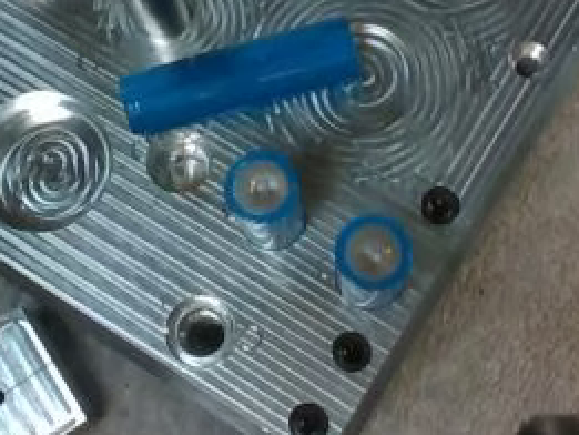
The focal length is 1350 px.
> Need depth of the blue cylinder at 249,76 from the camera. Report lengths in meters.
0.361
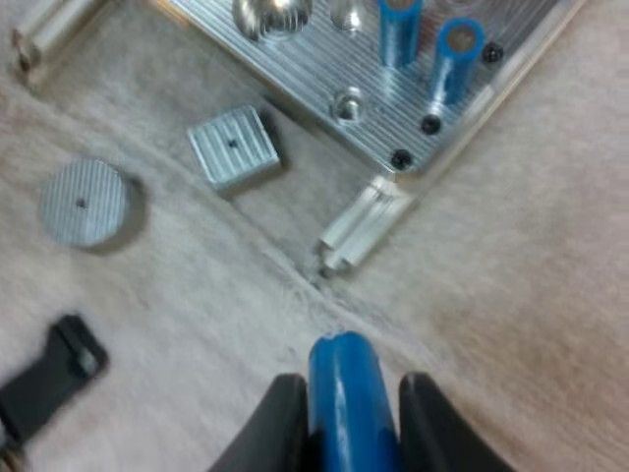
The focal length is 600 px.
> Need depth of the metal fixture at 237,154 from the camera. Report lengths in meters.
0.324
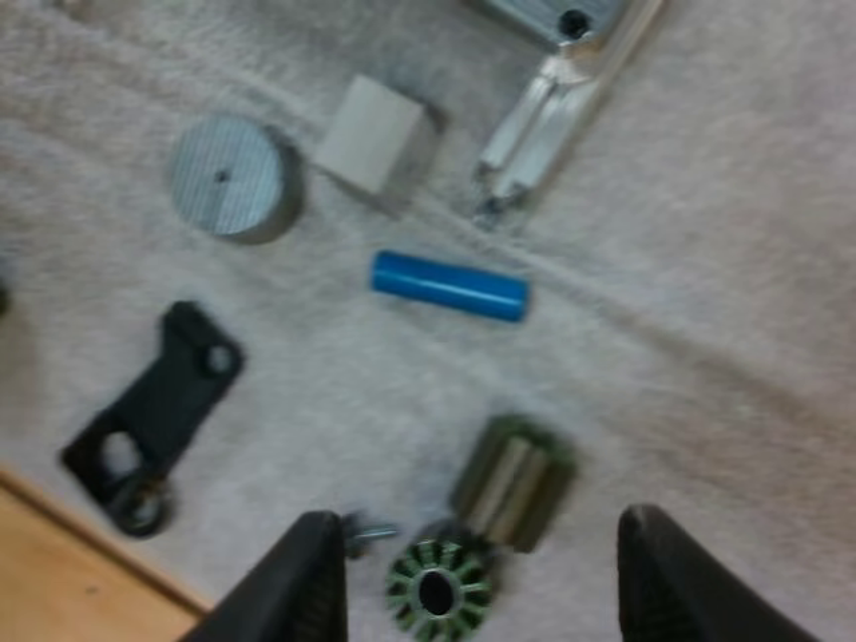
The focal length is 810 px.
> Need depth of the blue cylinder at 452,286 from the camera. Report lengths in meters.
0.332
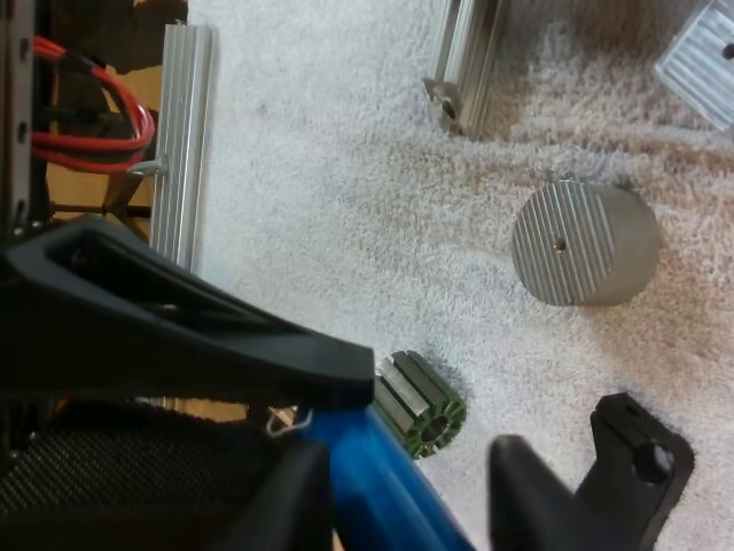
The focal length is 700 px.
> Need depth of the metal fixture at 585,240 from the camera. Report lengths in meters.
0.265
